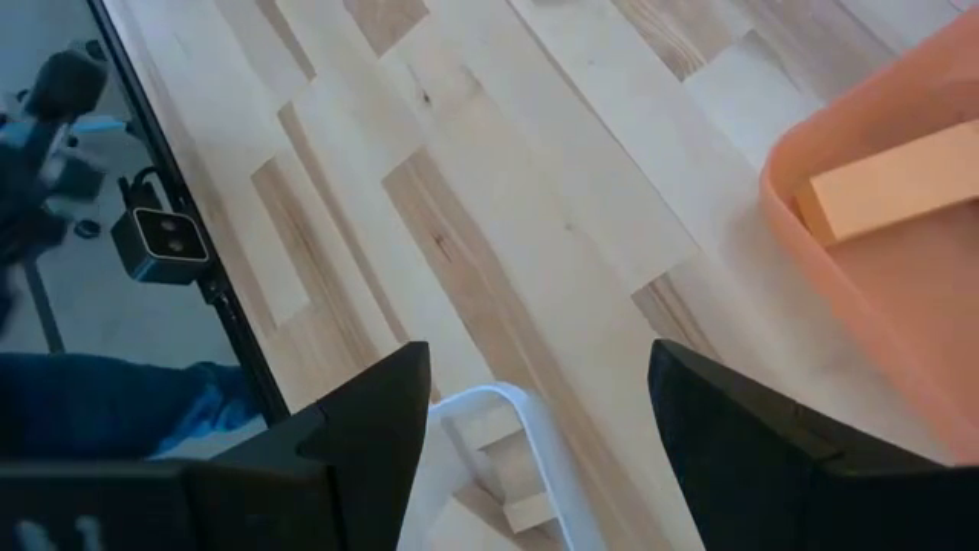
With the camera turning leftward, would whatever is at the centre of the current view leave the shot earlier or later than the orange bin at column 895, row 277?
later
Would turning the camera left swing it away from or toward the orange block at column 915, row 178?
away from
